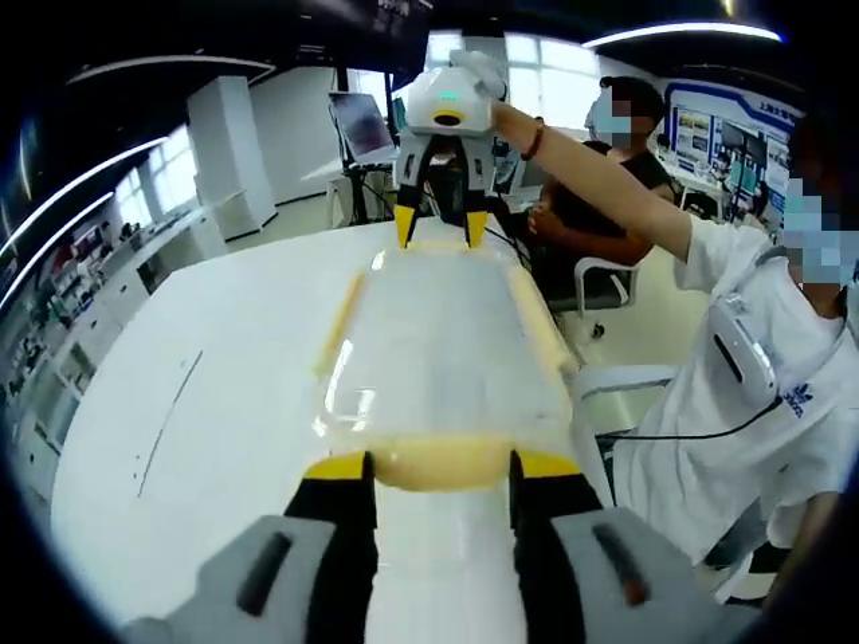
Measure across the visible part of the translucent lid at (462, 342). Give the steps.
Physical size ≈ 13.2 cm
Edges: (331, 349), (544, 338)
Size in the image = √((544 - 331)² + (349 - 338)²) = 213 px
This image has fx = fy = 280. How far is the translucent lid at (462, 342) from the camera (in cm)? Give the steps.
Depth = focal length · physical size / size in the image = 280 · 13.2 / 213 = 17.4 cm
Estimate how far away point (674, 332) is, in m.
1.263
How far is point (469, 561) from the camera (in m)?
0.159
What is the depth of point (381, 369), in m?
0.151
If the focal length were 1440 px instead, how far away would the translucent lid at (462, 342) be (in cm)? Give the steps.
Depth = focal length · physical size / size in the image = 1440 · 13.2 / 213 = 89.2 cm
